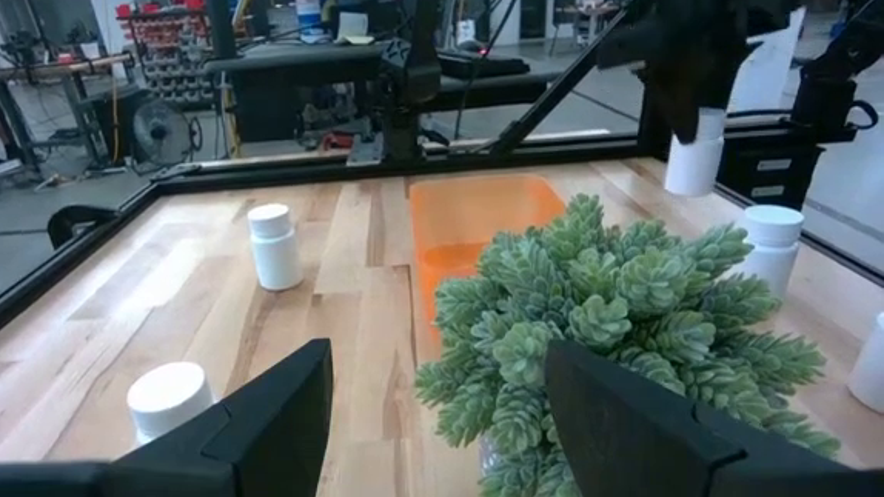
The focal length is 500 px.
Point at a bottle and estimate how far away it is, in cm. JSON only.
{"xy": [270, 222], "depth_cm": 43.7}
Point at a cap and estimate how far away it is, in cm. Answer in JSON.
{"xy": [170, 394], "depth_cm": 23.7}
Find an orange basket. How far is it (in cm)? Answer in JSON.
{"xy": [468, 208], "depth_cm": 49.6}
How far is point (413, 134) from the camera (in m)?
0.710
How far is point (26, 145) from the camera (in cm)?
319.2
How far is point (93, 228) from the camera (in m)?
0.595
